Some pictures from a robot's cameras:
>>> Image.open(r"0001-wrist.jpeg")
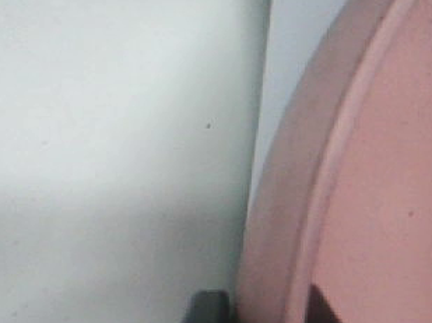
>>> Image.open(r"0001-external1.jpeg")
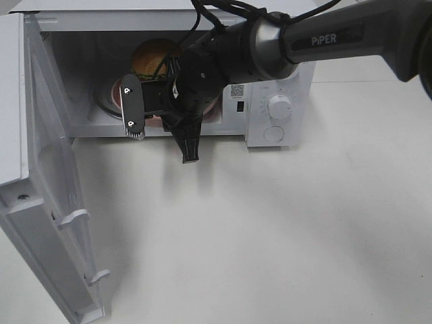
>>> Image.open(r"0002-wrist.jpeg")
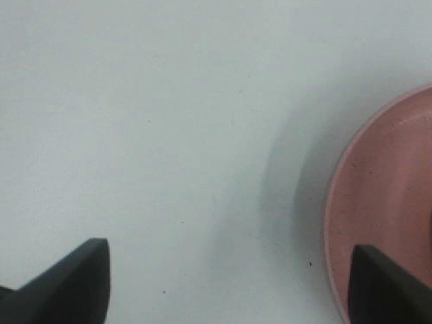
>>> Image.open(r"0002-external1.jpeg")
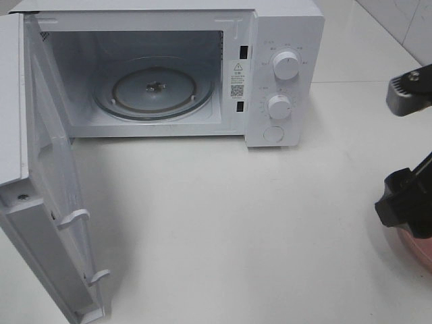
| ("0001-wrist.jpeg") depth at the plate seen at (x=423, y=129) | 15.7 cm |
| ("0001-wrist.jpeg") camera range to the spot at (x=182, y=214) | 20.1 cm |
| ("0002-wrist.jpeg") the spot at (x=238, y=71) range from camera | 28.9 cm |
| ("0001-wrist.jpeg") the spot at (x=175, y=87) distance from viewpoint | 19.6 cm |
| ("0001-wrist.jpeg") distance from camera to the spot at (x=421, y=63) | 15.0 cm |
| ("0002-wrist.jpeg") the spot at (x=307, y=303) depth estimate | 27.8 cm |
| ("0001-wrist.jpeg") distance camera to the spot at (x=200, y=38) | 19.9 cm |
